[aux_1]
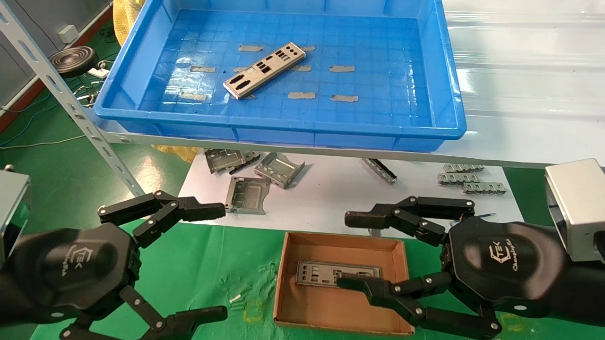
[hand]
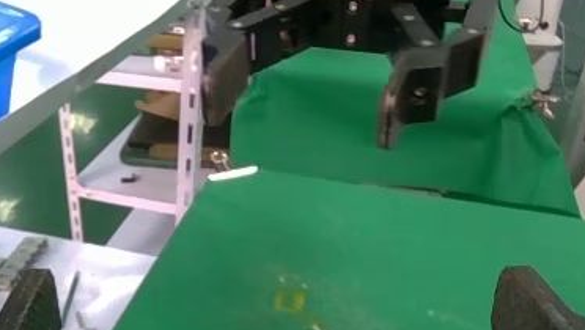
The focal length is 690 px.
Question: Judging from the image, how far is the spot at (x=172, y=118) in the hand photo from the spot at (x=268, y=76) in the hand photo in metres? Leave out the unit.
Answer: 0.77

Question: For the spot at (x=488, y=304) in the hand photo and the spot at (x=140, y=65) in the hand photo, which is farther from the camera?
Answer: spot at (x=140, y=65) in the hand photo

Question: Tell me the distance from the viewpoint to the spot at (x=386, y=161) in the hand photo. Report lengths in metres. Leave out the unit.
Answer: 1.50

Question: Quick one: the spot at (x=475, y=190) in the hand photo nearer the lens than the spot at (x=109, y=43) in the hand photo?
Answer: nope

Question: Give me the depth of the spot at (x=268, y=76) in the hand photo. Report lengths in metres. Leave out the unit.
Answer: 1.46

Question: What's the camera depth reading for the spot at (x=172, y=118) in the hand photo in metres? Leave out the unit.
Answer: 2.16

